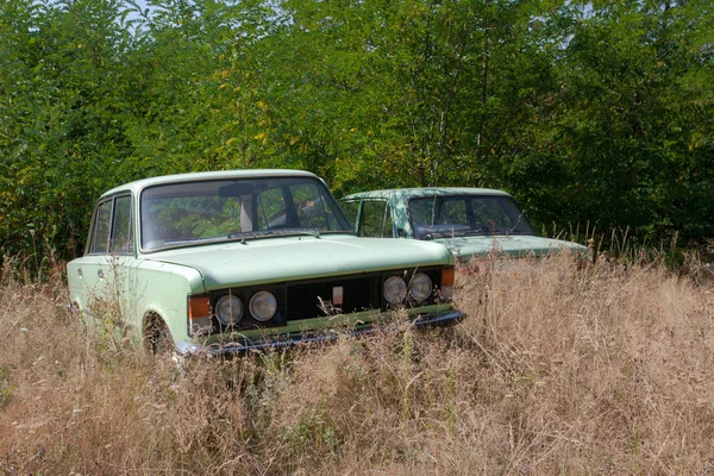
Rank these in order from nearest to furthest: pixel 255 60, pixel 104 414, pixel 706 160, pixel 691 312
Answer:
pixel 104 414, pixel 691 312, pixel 255 60, pixel 706 160

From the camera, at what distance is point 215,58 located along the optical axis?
8.78m

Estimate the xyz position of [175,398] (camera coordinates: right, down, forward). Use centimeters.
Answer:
(-90, 79, 368)

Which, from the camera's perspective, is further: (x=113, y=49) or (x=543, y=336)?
(x=113, y=49)

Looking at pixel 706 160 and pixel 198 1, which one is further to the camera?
pixel 706 160

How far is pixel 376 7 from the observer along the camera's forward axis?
33.6 ft

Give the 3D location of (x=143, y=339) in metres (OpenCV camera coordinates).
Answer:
(-1.31, 0.62, 4.56)

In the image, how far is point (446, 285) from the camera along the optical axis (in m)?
4.73

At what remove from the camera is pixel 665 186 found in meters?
11.8

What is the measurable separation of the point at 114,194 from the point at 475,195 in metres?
3.83

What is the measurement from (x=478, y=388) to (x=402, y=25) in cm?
676

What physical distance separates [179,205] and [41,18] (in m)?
8.10

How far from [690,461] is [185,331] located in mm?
2612

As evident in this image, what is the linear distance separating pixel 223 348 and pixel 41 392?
947mm

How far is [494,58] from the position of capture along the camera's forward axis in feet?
35.1

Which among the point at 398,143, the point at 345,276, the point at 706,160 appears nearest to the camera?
the point at 345,276

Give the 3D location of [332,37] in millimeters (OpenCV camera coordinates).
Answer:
(-382, -3141, 11664)

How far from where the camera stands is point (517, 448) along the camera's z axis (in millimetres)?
3570

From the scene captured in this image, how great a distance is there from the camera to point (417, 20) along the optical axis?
1013 cm

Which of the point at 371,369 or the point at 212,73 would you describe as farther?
the point at 212,73

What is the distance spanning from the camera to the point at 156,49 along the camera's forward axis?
10.2 metres

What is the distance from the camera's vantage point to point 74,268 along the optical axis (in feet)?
21.5

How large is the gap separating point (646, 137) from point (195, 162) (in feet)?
22.6
